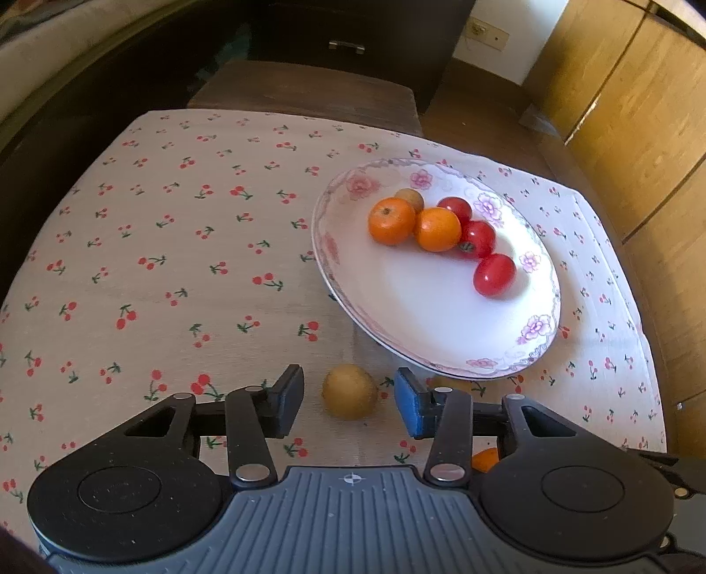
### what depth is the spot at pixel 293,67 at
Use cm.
37.5

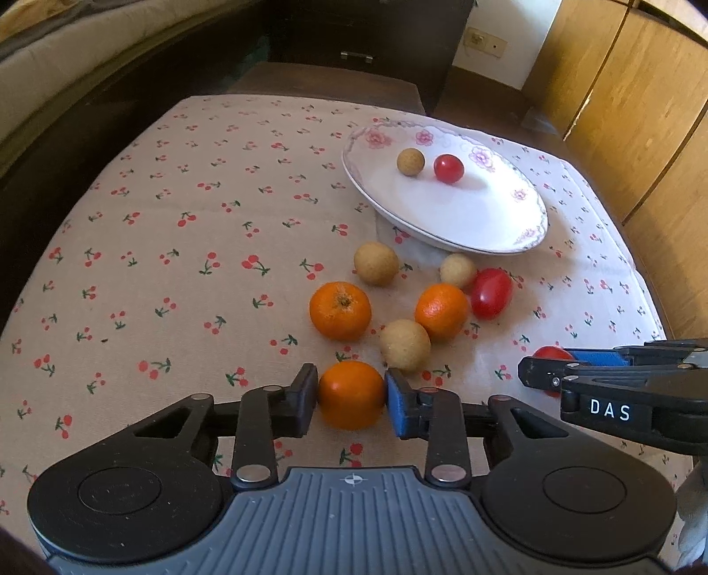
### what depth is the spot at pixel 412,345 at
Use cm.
17.2

